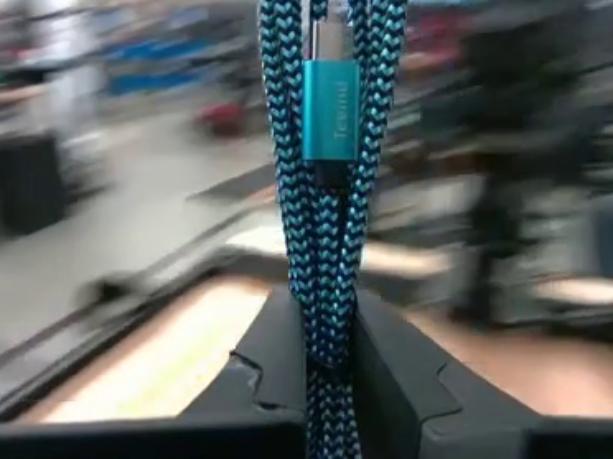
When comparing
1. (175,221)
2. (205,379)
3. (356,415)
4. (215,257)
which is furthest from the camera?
(175,221)

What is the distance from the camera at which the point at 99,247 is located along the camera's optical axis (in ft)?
9.98

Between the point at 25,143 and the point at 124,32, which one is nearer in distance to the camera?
the point at 25,143

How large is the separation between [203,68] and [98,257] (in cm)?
252.0

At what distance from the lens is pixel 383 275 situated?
2.469 feet

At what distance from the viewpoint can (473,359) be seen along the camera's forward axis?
1.905 feet

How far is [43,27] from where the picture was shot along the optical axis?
398.2cm

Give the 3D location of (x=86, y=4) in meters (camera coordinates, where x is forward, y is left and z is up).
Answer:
(4.253, 1.788, 1.834)

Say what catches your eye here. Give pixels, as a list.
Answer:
- teal-blue cable (330, 175)

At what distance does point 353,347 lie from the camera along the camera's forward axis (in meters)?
0.09

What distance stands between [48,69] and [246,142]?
2.01 metres

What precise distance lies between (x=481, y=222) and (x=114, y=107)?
4532 mm

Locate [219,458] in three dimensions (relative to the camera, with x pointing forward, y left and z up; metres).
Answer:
(0.035, 0.006, -0.015)

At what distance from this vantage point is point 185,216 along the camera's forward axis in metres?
3.59

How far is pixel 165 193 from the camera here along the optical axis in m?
4.07

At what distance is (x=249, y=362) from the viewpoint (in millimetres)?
74

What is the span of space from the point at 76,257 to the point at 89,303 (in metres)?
2.47

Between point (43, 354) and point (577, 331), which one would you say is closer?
point (577, 331)
